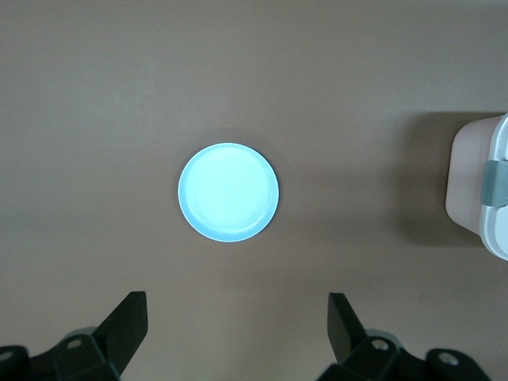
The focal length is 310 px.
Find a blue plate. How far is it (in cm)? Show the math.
Location: (228, 186)
Edge pixels: (178, 192), (278, 192)
Apparent size = 278 - 178 = 100 px
True size ~ 18.7 cm
Depth = focal length * true size / apparent size = 310 * 18.7 / 100 = 58.0 cm
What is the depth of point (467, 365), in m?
0.093
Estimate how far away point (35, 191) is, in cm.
58.8
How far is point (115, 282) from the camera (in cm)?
62.0
